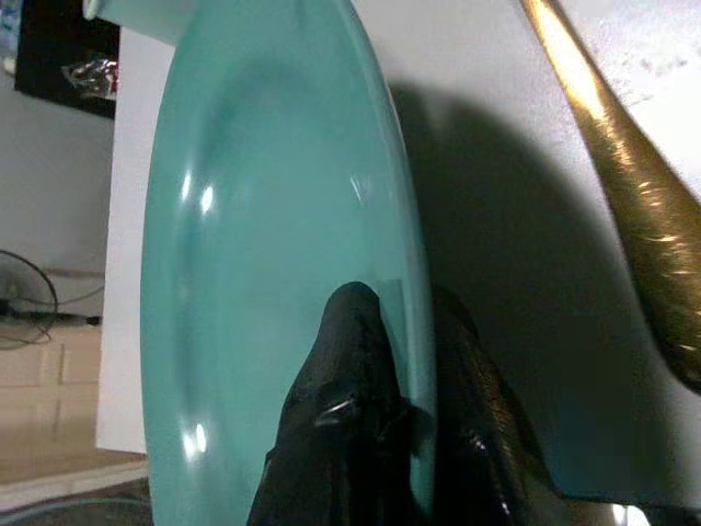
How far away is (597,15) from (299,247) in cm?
9.1

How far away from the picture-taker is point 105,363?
1.547 ft

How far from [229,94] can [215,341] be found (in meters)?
0.10

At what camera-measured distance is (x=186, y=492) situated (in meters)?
0.19

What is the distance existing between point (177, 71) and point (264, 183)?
0.07m

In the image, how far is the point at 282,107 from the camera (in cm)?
13.5

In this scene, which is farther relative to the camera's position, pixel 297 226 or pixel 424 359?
pixel 297 226

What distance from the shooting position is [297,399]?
0.221 ft

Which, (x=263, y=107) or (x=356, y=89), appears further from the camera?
(x=263, y=107)

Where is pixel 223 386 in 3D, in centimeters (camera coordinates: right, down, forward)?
(-5.2, 5.4, 18.3)

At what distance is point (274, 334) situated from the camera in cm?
14.7

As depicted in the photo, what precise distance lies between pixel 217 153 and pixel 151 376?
0.11m

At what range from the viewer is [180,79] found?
17.8 cm

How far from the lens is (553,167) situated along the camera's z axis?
97mm

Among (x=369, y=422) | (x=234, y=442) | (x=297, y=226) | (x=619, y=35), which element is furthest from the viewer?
(x=234, y=442)

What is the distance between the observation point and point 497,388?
6.4 cm

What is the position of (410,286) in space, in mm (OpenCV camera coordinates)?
(8, 4, 62)
